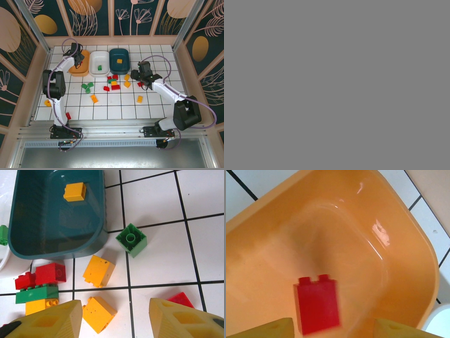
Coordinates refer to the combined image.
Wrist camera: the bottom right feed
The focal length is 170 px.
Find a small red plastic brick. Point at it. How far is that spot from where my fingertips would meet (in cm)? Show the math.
Where the fingertips would meet: at (333, 326), depth: about 9.4 cm
Small red plastic brick: at (317, 304), depth: about 16.4 cm
Ahead = object depth - fingertip depth = 16.4 - 9.4 = 7.0 cm
Right of the fingertips: about -1.4 cm
Down from the fingertips: about 0.4 cm
Total distance = sqrt(ahead^2 + right^2 + down^2) = sqrt(7.0^2 + (-1.4)^2 + 0.4^2) = 7.1 cm
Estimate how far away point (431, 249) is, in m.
0.164
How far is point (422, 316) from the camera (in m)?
0.154
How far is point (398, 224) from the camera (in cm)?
16.5
